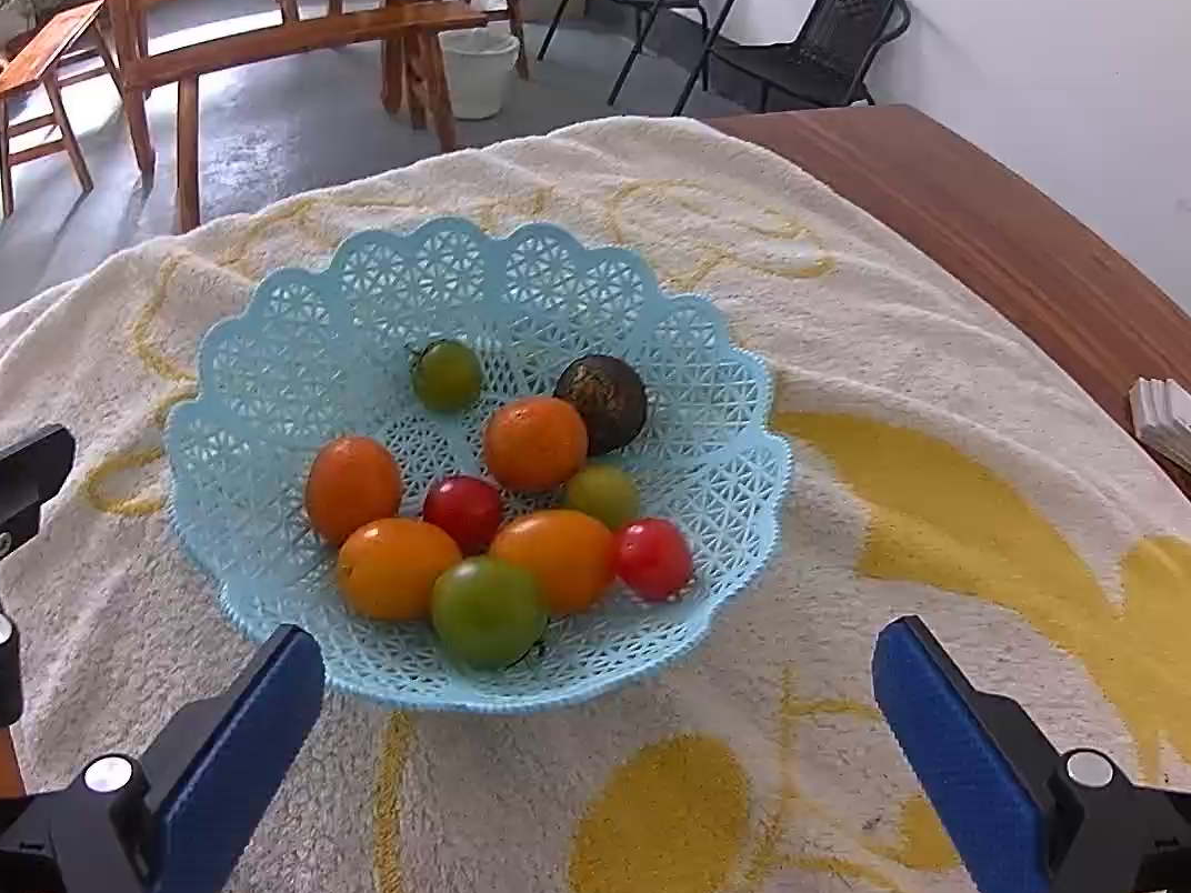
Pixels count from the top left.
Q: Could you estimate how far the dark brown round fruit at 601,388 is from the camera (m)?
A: 0.27 m
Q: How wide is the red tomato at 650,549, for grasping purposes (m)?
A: 0.02 m
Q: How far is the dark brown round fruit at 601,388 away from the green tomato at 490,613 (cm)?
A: 11 cm
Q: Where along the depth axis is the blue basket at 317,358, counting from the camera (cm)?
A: 27 cm
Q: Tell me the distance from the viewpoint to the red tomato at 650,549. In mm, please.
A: 212 mm
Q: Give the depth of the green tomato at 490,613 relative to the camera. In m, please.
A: 0.19 m
